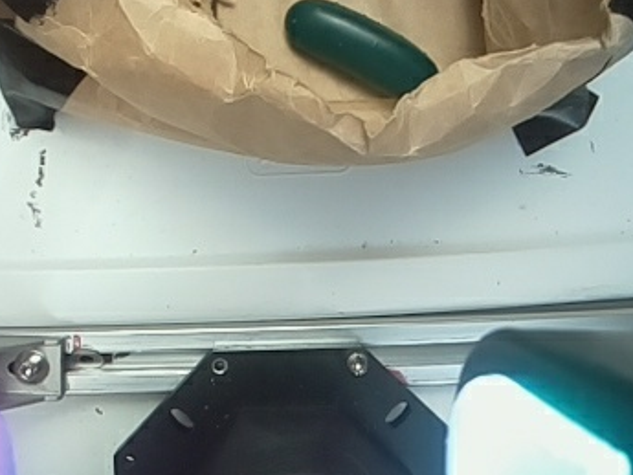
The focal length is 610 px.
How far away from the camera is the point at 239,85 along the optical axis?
0.153m

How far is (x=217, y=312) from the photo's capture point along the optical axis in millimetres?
270

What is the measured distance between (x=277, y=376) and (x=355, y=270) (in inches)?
2.24

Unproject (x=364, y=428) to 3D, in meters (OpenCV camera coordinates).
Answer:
(0.019, 0.074, 0.249)

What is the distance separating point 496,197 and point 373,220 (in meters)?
0.055

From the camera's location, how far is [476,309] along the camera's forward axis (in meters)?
0.285

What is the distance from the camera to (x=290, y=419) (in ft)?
0.797

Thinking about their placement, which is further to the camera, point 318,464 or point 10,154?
point 10,154

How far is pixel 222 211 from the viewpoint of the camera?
26.8 cm

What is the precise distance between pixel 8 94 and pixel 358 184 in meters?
0.160

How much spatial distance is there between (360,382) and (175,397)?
78mm

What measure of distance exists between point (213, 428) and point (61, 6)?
0.171m

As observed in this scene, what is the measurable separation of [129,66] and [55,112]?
11.8 centimetres

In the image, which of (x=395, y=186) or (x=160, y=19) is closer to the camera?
(x=160, y=19)

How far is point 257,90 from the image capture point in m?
0.153

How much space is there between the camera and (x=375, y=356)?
0.908 feet

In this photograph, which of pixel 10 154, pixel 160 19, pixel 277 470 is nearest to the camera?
pixel 160 19

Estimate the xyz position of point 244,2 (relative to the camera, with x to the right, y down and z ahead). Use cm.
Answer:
(-3.0, -10.4, 26.0)

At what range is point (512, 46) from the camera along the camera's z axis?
27.3cm

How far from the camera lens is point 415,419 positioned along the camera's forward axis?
261 mm

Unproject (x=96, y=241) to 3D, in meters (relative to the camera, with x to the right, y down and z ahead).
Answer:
(-0.097, 0.003, 0.262)

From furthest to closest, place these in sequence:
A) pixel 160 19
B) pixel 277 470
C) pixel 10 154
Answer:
pixel 10 154, pixel 277 470, pixel 160 19

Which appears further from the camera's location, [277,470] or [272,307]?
[272,307]
